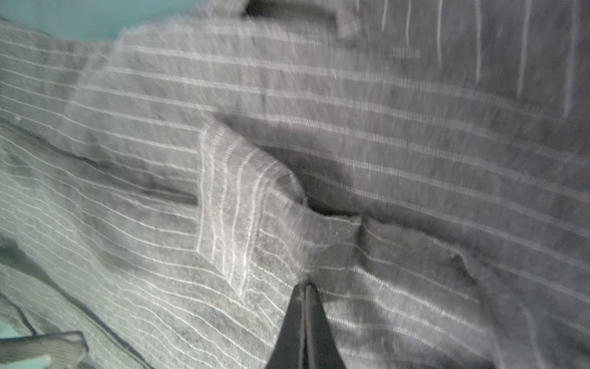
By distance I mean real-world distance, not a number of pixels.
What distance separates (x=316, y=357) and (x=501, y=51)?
0.382 ft

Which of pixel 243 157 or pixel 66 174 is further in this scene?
pixel 66 174

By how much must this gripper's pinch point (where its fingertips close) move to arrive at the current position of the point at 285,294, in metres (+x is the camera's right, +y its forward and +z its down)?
(-0.007, 0.022, 0.010)

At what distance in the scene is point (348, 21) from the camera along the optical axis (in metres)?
0.091

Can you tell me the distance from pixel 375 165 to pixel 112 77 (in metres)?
0.180

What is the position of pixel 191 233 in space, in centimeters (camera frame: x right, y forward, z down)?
(-7.3, 14.0, 3.4)

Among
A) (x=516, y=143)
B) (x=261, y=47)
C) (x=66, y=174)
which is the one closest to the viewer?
(x=516, y=143)

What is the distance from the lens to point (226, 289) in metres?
0.142

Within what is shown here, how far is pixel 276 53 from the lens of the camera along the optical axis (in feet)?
0.326

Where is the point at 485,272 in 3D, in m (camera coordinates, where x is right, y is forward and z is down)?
(0.078, 0.087, 0.037)

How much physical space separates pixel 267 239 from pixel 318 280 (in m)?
0.032

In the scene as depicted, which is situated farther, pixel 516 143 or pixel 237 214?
pixel 237 214

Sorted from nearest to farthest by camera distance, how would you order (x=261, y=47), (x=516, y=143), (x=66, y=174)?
(x=516, y=143)
(x=261, y=47)
(x=66, y=174)

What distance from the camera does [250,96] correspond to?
4.14 inches

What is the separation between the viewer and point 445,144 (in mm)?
86

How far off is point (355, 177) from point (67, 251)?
0.937 ft

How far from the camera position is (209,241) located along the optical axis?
13.3 cm

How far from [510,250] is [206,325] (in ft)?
0.598

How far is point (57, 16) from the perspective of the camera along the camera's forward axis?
0.558ft

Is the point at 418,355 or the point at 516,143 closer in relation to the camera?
the point at 516,143

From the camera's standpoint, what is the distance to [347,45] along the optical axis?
3.60 inches

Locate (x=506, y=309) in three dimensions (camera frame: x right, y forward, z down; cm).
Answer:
(8.5, 8.5, 5.0)

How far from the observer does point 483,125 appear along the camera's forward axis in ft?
0.269

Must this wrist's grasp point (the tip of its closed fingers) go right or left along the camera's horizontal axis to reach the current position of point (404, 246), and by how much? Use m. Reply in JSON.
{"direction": "right", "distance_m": 0.050}

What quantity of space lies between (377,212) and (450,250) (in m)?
0.033

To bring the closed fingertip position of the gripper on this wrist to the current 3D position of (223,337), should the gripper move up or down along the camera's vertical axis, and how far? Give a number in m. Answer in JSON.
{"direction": "down", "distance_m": 0.054}

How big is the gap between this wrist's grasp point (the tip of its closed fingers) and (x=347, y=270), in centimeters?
2.9
